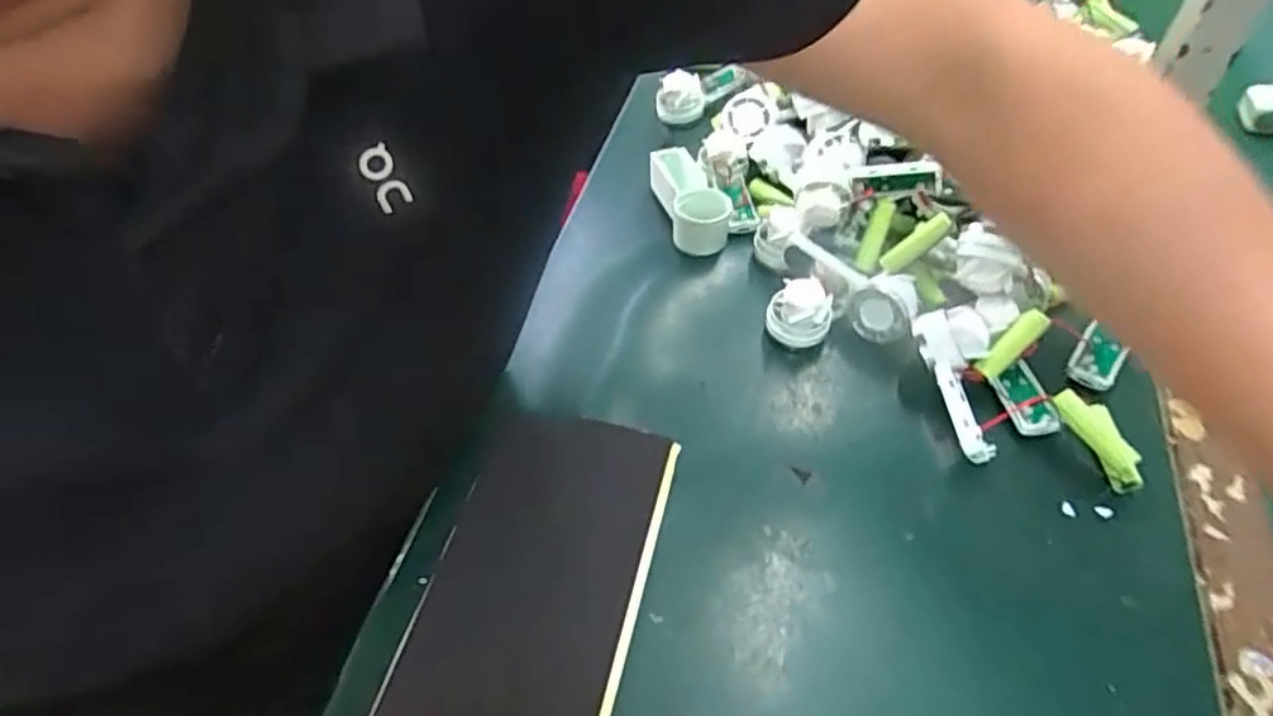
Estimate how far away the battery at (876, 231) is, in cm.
50.1
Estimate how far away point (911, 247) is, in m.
0.485
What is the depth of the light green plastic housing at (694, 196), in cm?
55.0
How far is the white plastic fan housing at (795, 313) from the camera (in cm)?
47.5
